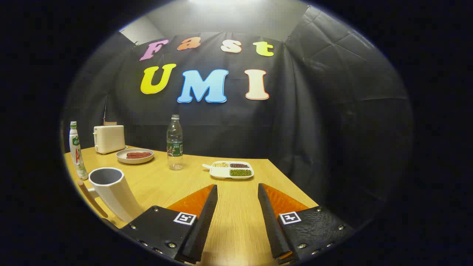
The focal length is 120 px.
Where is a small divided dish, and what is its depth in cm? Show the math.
Location: (220, 172)
Opposite edges: (209, 169), (253, 170)
Span in the image = √((253 - 209)² + (170 - 169)²) = 44 px
Real span ≈ 15.4 cm
Depth = focal length · real span / span in the image = 120 · 15.4 / 44 = 42.0 cm
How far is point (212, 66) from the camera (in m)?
0.724
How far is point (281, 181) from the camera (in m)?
0.366
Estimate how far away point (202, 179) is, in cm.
35.5
